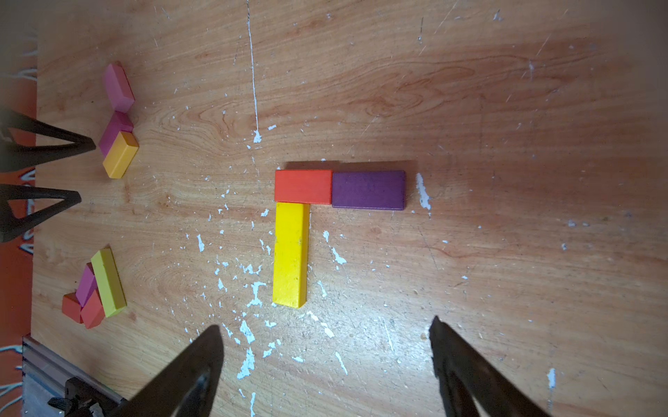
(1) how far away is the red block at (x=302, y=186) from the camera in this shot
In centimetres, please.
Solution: 21.4 cm
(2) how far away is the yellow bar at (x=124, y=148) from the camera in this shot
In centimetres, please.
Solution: 33.0 cm
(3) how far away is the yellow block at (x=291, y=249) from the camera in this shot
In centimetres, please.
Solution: 21.8 cm
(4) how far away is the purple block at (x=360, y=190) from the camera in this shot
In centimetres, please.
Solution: 19.2 cm
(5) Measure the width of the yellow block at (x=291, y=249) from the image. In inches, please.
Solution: 1.3 in
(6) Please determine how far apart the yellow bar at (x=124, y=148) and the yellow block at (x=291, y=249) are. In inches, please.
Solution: 11.7 in
